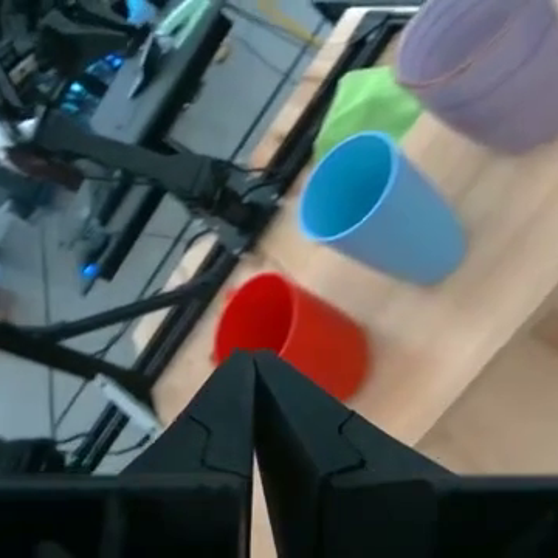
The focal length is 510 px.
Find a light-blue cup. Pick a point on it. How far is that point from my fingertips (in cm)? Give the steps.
Where the fingertips would meet: pixel (258, 369), depth ≈ 10.9 cm
Light-blue cup: pixel (377, 214), depth ≈ 28.9 cm
Ahead = object depth - fingertip depth = 28.9 - 10.9 = 18.0 cm
Right of the fingertips ≈ 8.6 cm
Down from the fingertips ≈ -5.8 cm
Straight-line distance = √(ahead² + right² + down²) = √(18.0² + 8.6² + (-5.8)²) = 20.8 cm
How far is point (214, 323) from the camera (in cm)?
83.2
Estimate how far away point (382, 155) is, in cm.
32.3
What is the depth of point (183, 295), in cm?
88.0
